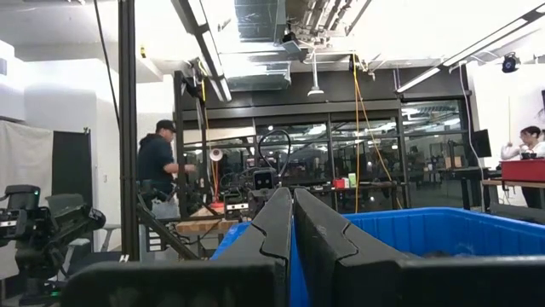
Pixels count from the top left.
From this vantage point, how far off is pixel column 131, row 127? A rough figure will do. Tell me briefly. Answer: The camera sees pixel column 131, row 127 at a depth of 0.8 meters.
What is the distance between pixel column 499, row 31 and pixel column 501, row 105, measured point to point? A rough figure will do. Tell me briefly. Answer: Going straight from pixel column 499, row 31 to pixel column 501, row 105 covers 1.2 meters.
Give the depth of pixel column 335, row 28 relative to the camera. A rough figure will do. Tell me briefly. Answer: Pixel column 335, row 28 sits 3.5 meters from the camera.
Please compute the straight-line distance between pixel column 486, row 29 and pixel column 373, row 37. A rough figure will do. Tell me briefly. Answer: Between pixel column 486, row 29 and pixel column 373, row 37, the distance is 1.5 meters.
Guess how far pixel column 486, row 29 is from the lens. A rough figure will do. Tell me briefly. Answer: Pixel column 486, row 29 lies at roughly 3.7 meters from the camera.
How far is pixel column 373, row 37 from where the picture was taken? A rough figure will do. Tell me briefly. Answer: From where the picture was taken, pixel column 373, row 37 is about 3.8 meters away.
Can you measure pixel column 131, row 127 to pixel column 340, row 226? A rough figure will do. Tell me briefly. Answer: As the crow flies, pixel column 131, row 127 to pixel column 340, row 226 is 0.8 meters.
